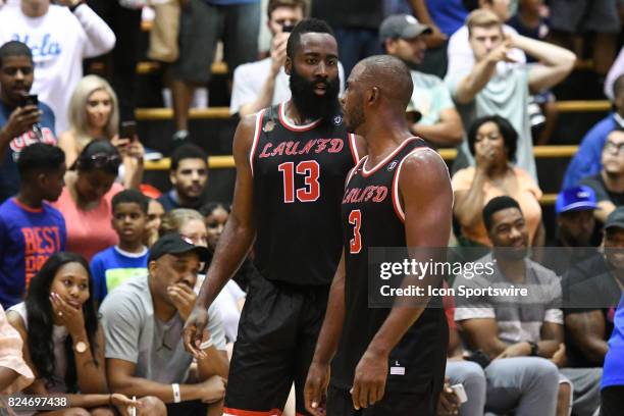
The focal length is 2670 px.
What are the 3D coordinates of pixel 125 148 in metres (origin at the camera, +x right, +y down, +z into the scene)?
(-1.22, -0.39, 17.45)

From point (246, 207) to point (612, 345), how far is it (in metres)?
1.78

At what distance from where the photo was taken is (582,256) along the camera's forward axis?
16.6m

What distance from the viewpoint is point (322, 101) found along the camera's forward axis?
456 inches

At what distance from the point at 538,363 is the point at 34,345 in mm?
2871

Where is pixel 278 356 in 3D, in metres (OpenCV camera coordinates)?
(-0.14, 0.64, 11.50)

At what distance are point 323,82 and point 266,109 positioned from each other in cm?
57

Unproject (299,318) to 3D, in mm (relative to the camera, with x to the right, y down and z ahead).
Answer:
(-55, 474, 11453)

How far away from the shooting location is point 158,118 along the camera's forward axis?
68.6ft

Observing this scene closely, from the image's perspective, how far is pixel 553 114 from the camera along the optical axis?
73.0 ft

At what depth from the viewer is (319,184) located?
37.6ft

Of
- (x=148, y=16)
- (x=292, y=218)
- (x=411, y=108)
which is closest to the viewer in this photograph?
(x=292, y=218)

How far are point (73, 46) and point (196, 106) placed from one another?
12.0ft

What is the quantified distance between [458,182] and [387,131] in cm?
787

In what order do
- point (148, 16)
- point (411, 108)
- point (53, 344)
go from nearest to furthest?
point (53, 344)
point (411, 108)
point (148, 16)

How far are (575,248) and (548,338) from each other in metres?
1.66

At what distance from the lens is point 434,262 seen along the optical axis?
962 cm

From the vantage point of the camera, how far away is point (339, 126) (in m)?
11.6

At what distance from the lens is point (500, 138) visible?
711 inches

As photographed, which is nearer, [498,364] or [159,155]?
[498,364]

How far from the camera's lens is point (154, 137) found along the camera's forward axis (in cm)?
2092

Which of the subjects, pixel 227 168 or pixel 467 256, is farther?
pixel 227 168

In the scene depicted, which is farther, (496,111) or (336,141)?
(496,111)
